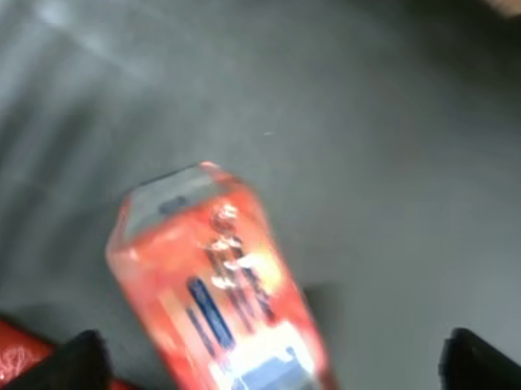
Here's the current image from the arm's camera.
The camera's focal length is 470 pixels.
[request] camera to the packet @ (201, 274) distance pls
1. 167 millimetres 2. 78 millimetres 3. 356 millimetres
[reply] 2.
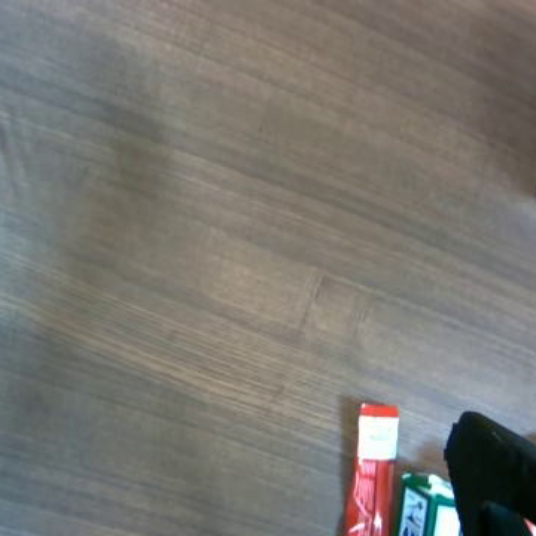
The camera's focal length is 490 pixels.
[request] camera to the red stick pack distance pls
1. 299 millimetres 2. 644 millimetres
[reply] 1.
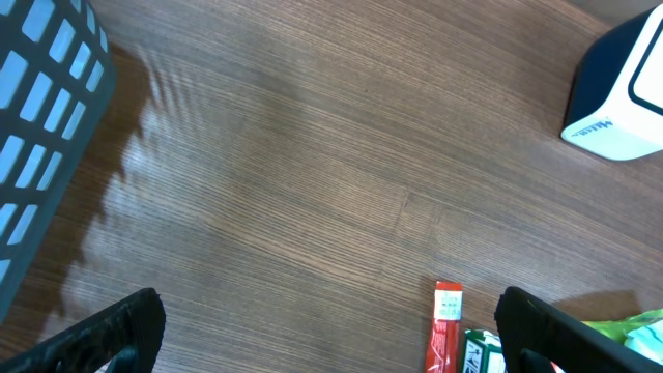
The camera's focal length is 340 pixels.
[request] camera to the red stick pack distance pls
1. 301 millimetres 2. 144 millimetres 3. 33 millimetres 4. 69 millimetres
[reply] 1.
